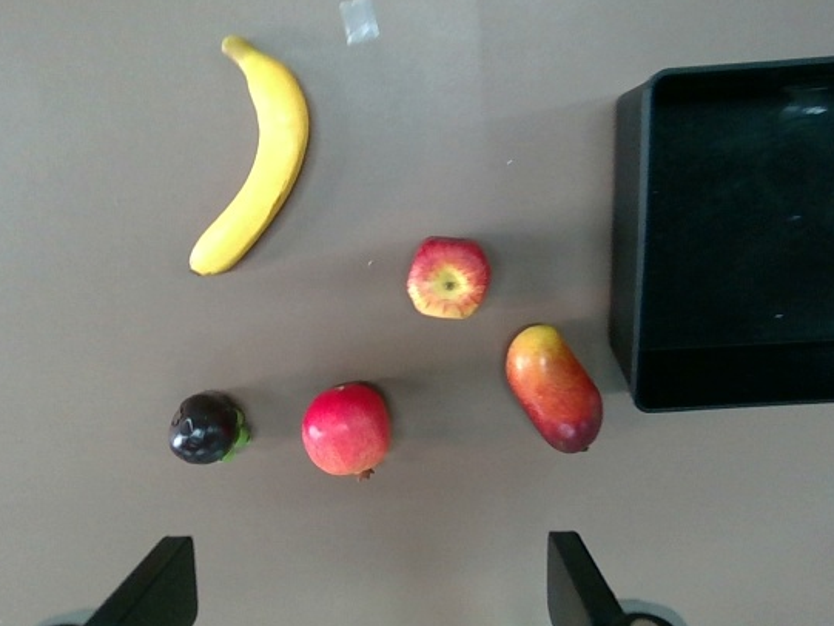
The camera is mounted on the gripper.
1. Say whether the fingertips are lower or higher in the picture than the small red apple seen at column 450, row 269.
lower
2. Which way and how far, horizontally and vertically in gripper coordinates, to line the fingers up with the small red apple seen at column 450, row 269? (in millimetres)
right: 38 / up: 76
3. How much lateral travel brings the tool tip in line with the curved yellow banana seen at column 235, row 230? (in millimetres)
left: 133
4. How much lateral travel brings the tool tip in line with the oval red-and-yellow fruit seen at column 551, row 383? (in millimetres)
right: 124
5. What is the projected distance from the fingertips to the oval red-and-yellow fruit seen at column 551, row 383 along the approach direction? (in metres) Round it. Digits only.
0.33
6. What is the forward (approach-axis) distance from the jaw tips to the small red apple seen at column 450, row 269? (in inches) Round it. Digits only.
12
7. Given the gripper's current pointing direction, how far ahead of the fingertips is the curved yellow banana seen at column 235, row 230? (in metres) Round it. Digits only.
0.32
